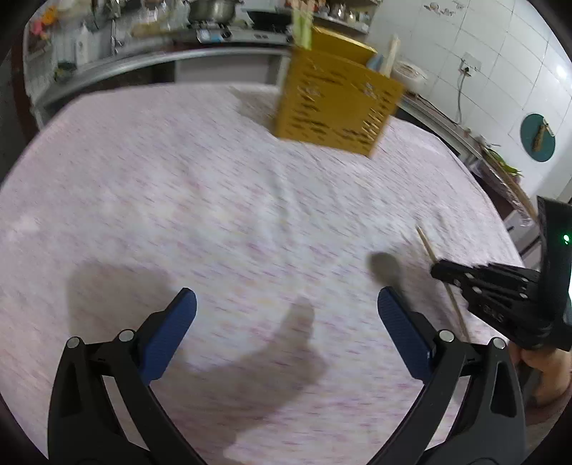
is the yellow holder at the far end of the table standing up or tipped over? it's standing upright.
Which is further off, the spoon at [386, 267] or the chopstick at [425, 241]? The chopstick
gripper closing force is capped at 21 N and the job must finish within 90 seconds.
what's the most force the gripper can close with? 21 N
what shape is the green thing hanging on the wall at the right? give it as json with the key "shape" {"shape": "round"}
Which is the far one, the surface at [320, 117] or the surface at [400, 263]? The surface at [320, 117]
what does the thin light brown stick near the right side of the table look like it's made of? it looks like it's made of wood.
